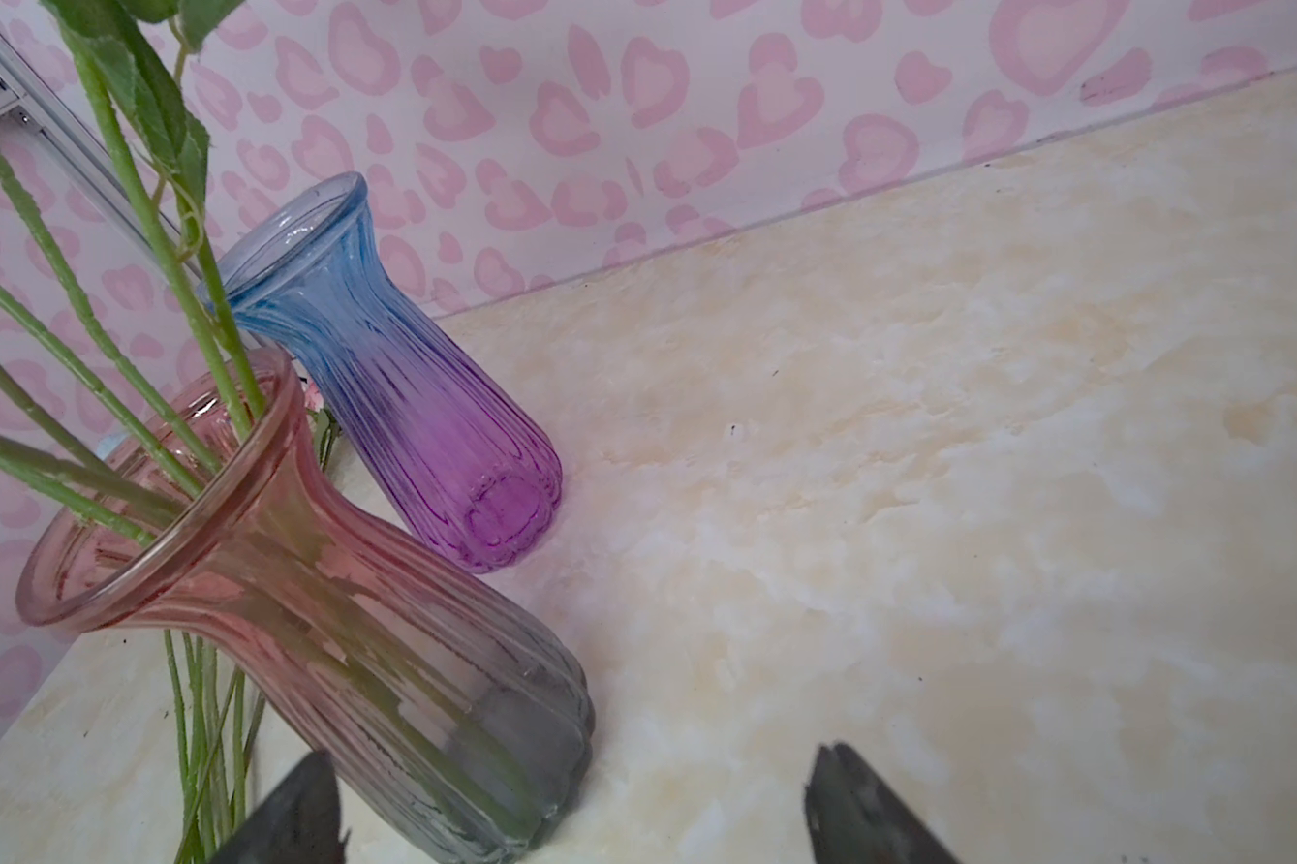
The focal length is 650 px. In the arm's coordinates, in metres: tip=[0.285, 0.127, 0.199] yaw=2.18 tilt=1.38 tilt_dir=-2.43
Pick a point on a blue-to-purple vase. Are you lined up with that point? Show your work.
Blue-to-purple vase: at (415, 393)
Going straight down, the gripper lands: below the picture
Offset right in the picture ≈ -0.133 m
Offset up in the picture ≈ 0.241 m
Picture right, in the arm's axes = (cos(yaw), sin(yaw)) = (cos(2.18), sin(2.18)) = (-0.572, 0.820)
Picture up, in the arm's axes = (-sin(yaw), cos(yaw)) = (-0.820, -0.572)
Move = offset right × picture right + offset up × picture up = -0.133 × (-0.572, 0.820) + 0.241 × (-0.820, -0.572) = (-0.122, -0.247) m
Goal = tip + move = (0.285, 0.127) + (-0.122, -0.247) = (0.163, -0.120) m
Distance to move = √((-0.122)² + (-0.247)²) = 0.275 m
Lined up (within 0.02 m)? 0.275 ≥ 0.02, so no
